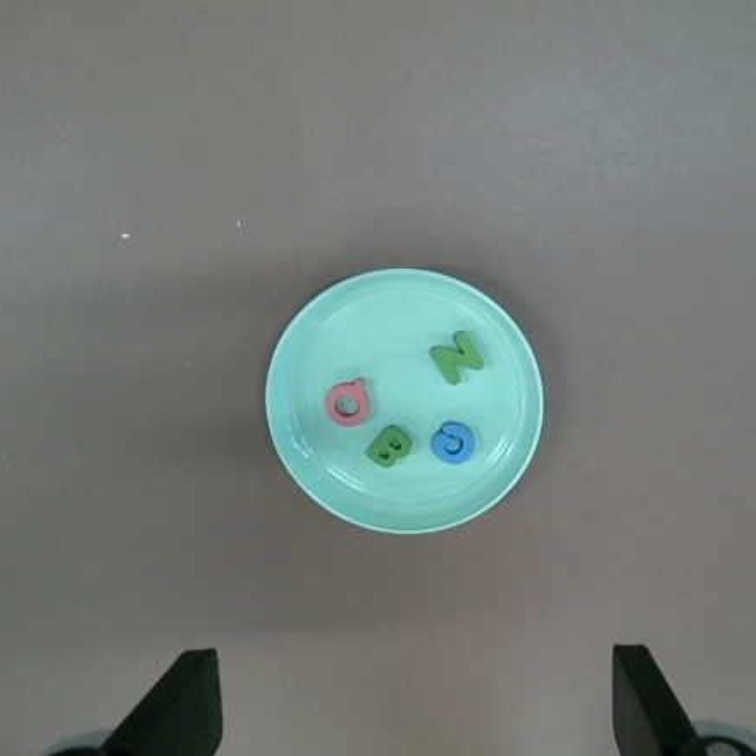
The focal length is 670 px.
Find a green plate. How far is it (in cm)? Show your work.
Position in the image: (374, 326)
Endpoints: (273, 434), (537, 368)
Apparent span = √((537 − 273)² + (434 − 368)²) = 272 px
Physical span ≈ 19.5 cm
Distance from the camera = focal length × physical span ÷ apparent span = 670 × 19.5 ÷ 272 = 48.0 cm
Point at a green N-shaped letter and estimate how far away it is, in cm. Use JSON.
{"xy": [465, 357], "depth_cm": 48.1}
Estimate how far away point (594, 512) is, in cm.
52.9
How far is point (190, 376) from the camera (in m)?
0.497
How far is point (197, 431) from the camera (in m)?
0.510
